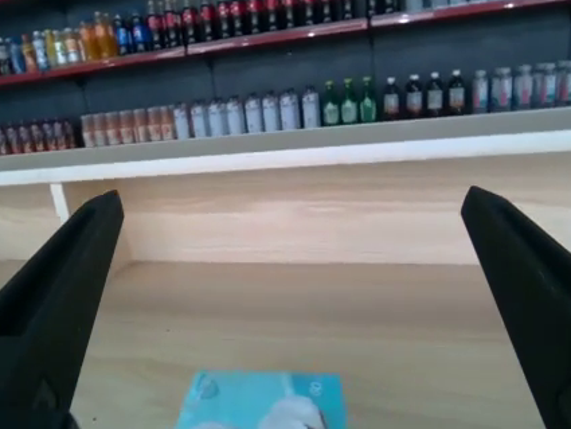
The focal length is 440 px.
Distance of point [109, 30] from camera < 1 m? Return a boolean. false
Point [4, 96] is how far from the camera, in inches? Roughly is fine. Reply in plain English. Point [4, 96] has a depth from the camera of 95 in.
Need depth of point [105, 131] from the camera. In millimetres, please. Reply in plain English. From the viewpoint of this photo, point [105, 131] is 2137 mm away.
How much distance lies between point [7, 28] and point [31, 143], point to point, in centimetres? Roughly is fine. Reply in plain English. The direct distance between point [7, 28] and point [31, 143] works out to 63 cm.
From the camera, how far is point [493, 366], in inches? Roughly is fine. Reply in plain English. Measured from the camera, point [493, 366] is 15 in away.
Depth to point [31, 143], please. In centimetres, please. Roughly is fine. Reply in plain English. From the viewpoint of this photo, point [31, 143] is 216 cm away.
